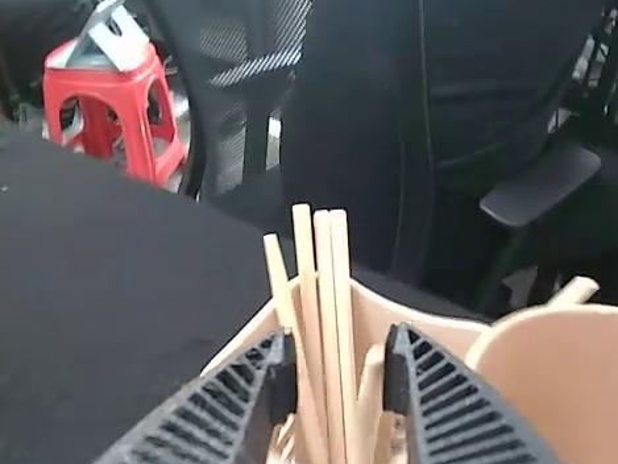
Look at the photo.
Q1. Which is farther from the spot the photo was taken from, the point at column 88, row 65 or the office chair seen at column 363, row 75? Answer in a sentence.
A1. Between the point at column 88, row 65 and the office chair seen at column 363, row 75, the greater distance from the camera belongs to the point at column 88, row 65.

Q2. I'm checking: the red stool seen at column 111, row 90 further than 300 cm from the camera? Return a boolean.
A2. false

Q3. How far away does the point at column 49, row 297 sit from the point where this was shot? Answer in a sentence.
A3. The z-distance from the camera to the point at column 49, row 297 is 43 cm.

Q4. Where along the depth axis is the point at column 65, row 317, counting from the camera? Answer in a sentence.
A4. The camera depth at the point at column 65, row 317 is 42 cm.

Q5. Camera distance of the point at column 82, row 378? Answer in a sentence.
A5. From the lens, the point at column 82, row 378 is about 37 cm away.

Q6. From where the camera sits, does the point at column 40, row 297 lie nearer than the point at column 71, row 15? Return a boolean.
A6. true

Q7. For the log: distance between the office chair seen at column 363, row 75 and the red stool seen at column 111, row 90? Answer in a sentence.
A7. distance from the office chair seen at column 363, row 75 to the red stool seen at column 111, row 90 is roughly 113 cm

